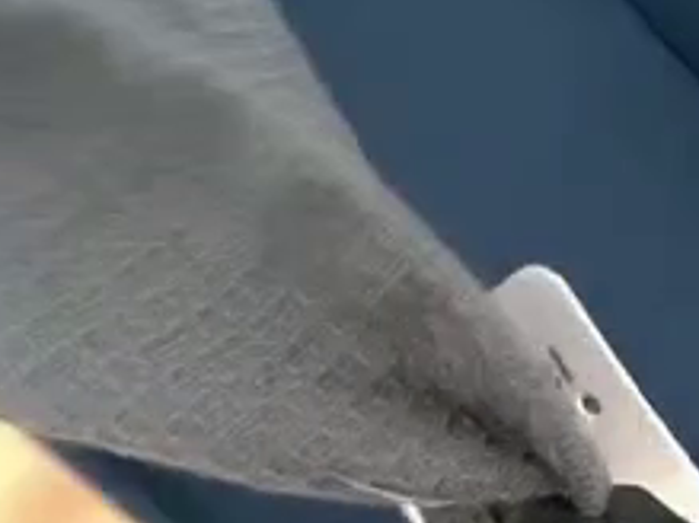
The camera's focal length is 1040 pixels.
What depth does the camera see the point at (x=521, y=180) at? Roughly 0.355 m.
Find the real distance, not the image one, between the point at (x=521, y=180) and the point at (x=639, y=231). Looks like 0.052 m.
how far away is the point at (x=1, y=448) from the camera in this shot Looks like 0.266 m.
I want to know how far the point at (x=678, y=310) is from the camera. About 0.370 m.
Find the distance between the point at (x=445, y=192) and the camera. That's 0.340 m.
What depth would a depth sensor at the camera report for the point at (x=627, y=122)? Close to 0.381 m.
